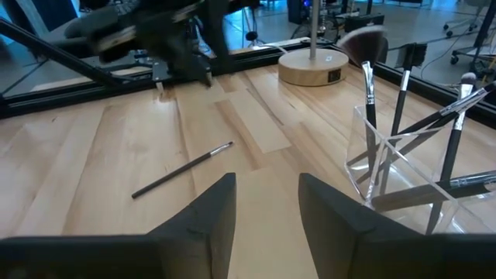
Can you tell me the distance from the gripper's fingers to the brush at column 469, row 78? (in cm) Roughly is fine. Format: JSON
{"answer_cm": 21}

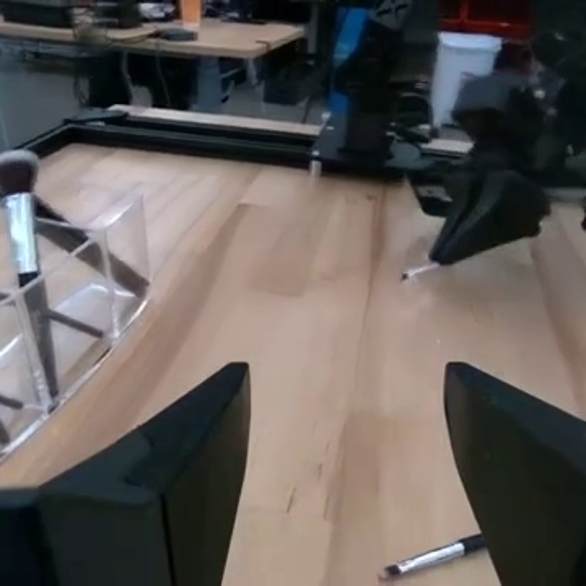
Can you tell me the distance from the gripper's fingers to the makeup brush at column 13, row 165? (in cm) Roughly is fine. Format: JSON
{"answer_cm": 27}

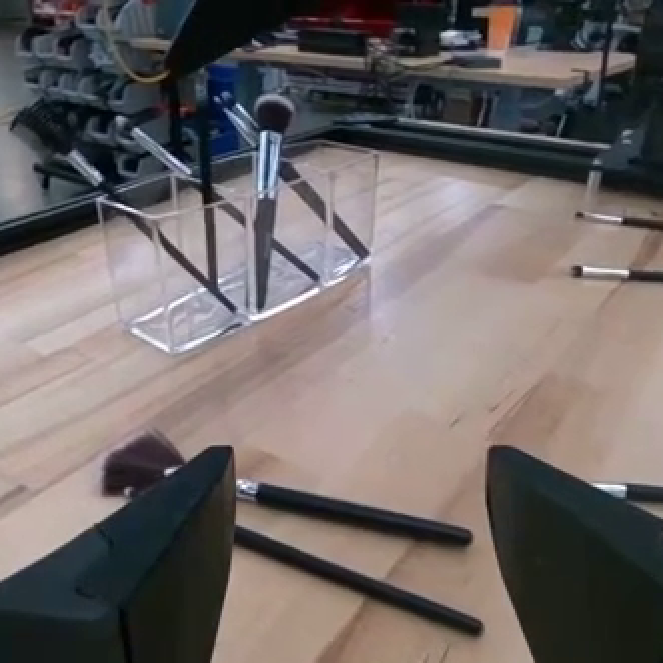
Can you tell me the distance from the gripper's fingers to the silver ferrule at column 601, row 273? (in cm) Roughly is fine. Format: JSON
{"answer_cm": 40}

